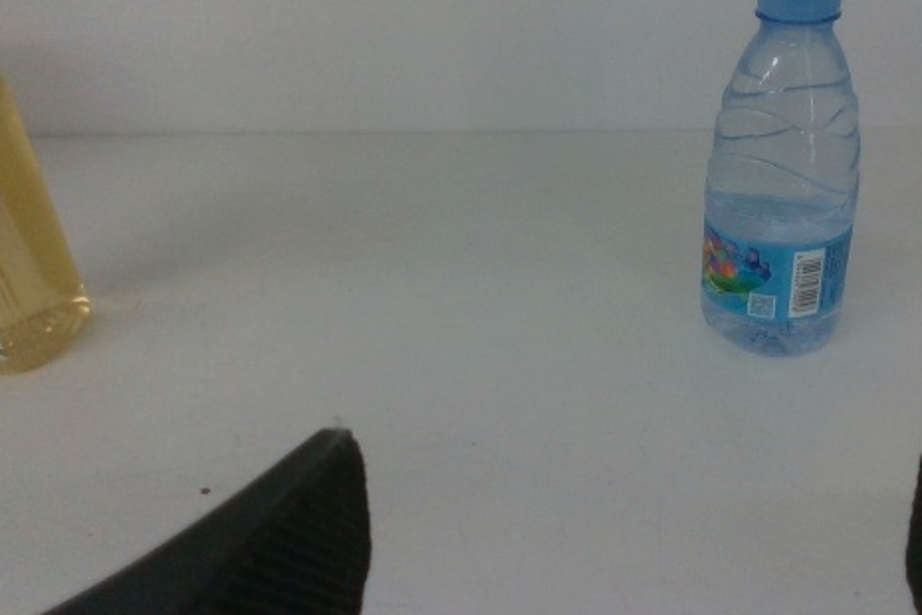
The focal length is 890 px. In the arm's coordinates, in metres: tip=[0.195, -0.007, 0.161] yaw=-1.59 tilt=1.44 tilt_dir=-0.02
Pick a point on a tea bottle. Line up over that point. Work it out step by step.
Tea bottle: at (8, 221)
Spot straight below the gripper: below the picture
Gap right in the picture ≈ -0.263 m
Gap up in the picture ≈ 0.264 m
Picture right, in the arm's axes = (cos(yaw), sin(yaw)) = (cos(-1.59), sin(-1.59)) = (-0.019, -1.000)
Picture up, in the arm's axes = (-sin(yaw), cos(yaw)) = (1.000, -0.019)
Move = gap right × picture right + gap up × picture up = -0.263 × (-0.019, -1.000) + 0.264 × (1.000, -0.019) = (0.269, 0.258) m
Target = tip + move = (0.195, -0.007) + (0.269, 0.258) = (0.464, 0.251) m
Length of the move = √(0.269² + 0.258²) = 0.373 m
Lined up before moving (within 0.02 m)? 0.373 ≥ 0.02, so no
